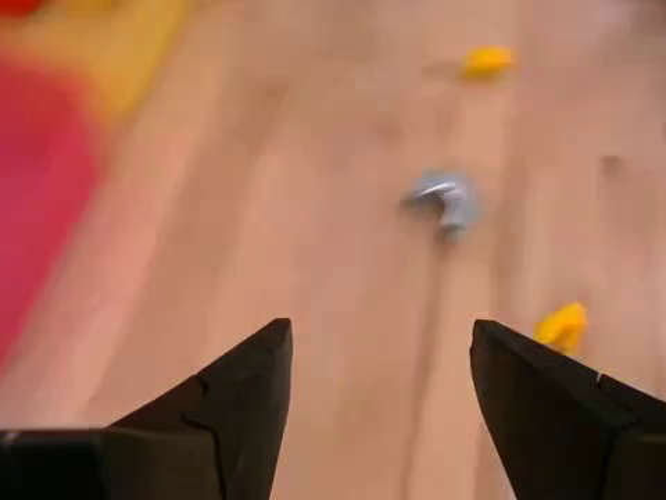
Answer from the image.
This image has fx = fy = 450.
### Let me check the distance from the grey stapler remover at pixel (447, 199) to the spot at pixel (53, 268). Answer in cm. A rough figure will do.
27

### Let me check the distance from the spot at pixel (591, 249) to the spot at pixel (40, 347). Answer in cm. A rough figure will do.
39

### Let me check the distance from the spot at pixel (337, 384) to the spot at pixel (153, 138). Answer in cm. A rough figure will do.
21

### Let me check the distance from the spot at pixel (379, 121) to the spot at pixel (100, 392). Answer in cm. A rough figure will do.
27

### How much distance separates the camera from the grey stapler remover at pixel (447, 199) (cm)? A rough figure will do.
33

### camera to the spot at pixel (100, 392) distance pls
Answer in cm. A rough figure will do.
26

